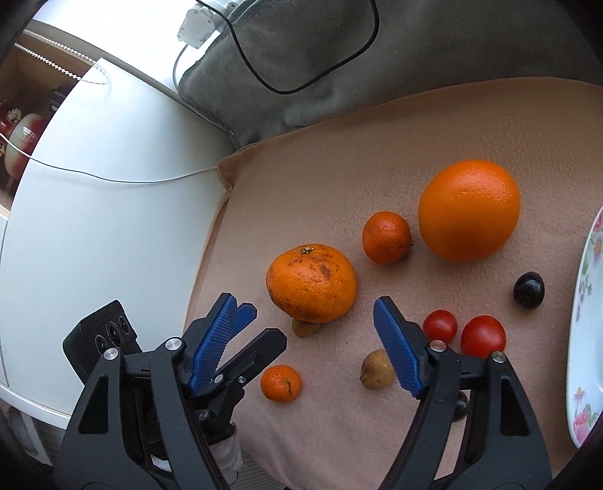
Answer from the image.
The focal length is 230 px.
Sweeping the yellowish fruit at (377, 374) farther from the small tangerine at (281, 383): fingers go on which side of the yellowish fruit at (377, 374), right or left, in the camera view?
left
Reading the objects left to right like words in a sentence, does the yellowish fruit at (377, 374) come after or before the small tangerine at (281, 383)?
after
